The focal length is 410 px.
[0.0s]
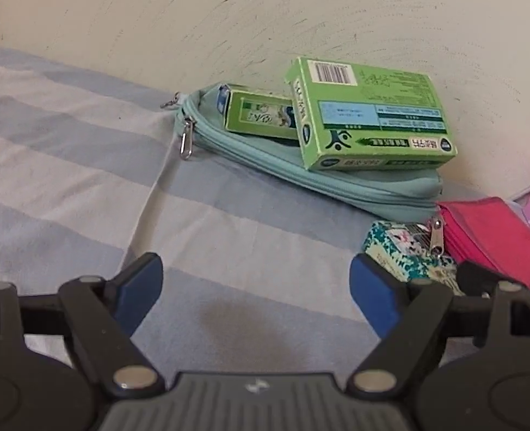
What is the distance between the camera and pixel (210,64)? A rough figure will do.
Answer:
37 centimetres.
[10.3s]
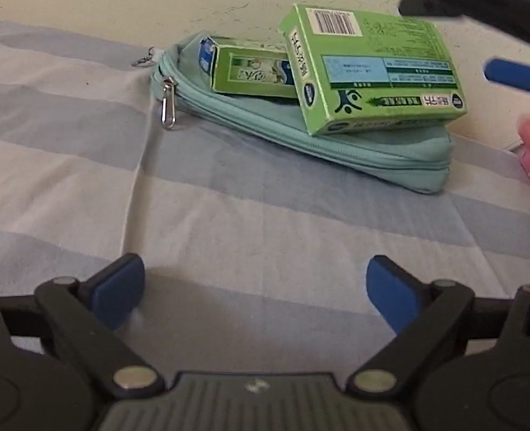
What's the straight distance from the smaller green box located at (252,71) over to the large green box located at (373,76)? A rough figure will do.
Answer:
It comes to 7 centimetres.
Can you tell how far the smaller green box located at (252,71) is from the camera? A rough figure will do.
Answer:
Roughly 24 centimetres.
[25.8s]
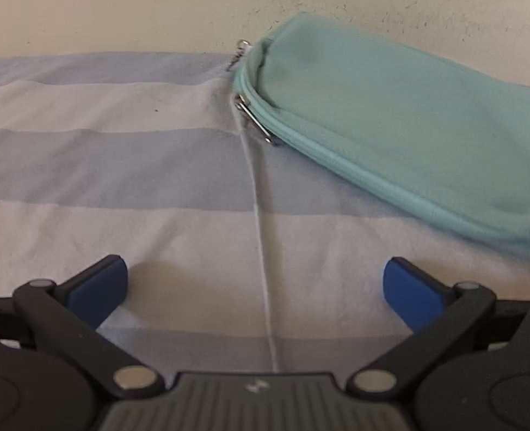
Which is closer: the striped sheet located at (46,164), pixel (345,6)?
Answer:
It's the striped sheet located at (46,164).
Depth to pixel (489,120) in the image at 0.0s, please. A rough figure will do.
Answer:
I'd estimate 37 centimetres.
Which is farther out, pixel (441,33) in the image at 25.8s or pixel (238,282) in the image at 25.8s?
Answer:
Probably pixel (441,33) in the image at 25.8s.
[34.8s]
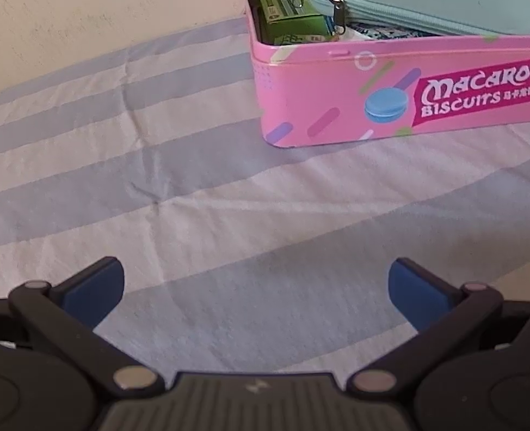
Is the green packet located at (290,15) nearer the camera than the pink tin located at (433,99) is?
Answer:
Nope.
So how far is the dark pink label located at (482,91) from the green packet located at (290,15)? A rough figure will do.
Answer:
Roughly 21 centimetres in a straight line.
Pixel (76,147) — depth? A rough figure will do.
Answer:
I'd estimate 29 centimetres.
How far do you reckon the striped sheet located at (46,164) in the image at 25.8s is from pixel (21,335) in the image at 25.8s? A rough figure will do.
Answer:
Just about 13 centimetres.
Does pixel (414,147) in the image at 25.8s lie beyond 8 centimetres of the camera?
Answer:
Yep.
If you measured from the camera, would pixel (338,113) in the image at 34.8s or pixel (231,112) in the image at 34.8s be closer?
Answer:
Pixel (338,113) in the image at 34.8s is closest.
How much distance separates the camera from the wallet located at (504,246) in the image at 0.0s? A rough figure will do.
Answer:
It's 21 centimetres away.
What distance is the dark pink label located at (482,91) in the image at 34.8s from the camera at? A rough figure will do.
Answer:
Depth: 23 centimetres.
